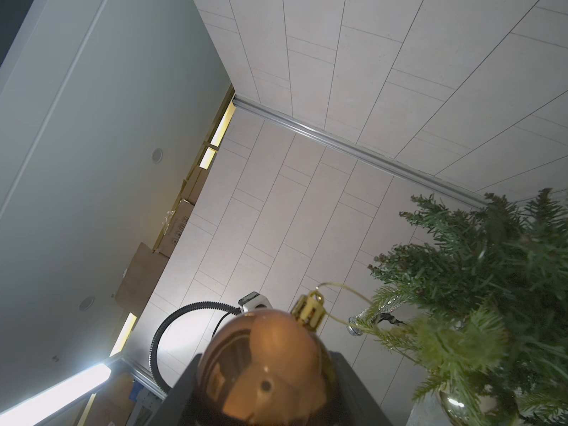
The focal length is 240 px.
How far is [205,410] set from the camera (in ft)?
0.216

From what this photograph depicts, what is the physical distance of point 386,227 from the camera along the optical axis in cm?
83.4

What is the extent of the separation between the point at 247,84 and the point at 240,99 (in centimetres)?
11.4

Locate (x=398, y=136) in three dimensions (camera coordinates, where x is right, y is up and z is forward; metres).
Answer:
(0.317, 0.198, 0.707)

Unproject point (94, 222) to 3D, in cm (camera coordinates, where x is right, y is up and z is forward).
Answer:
(-118.4, -5.2, 139.3)

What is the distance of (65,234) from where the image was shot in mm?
1234

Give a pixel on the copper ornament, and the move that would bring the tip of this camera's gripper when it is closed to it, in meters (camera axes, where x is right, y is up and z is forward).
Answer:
[263, 369], offset (0.001, 0.012, -0.023)

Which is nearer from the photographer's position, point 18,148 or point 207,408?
point 207,408

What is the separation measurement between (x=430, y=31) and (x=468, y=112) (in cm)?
19.7

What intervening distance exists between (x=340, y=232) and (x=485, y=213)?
0.610 metres

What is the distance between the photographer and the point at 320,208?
86.8cm

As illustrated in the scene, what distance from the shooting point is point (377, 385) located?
0.781 metres

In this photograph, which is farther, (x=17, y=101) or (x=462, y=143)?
(x=17, y=101)

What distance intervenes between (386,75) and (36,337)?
6.938ft

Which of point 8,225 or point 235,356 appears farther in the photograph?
point 8,225

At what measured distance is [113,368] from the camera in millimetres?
748

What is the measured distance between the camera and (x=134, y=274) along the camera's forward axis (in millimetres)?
1822

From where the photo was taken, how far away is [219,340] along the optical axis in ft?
0.248
